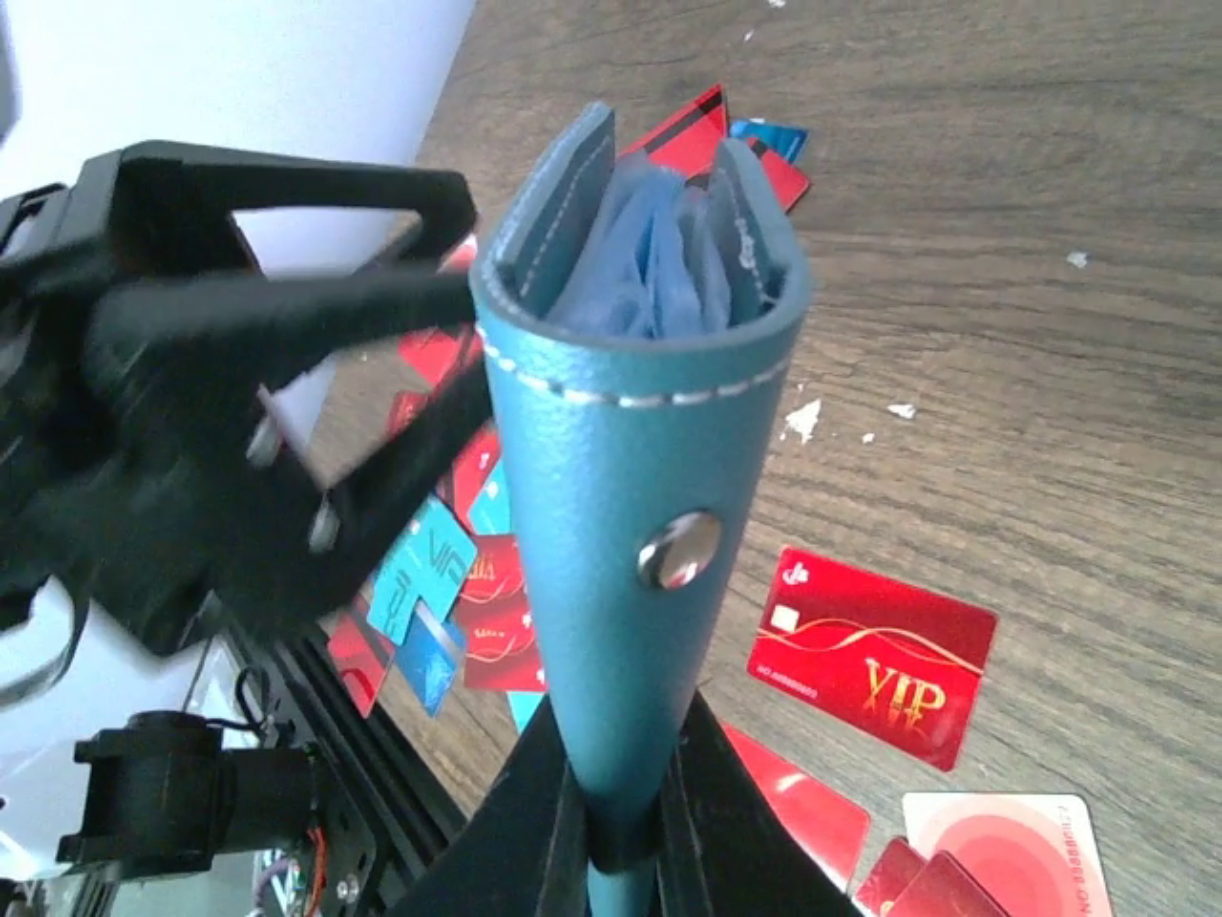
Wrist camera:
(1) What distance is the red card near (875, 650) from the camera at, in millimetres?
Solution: 265
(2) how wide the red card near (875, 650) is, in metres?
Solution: 0.053
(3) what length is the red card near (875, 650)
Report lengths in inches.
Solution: 3.3
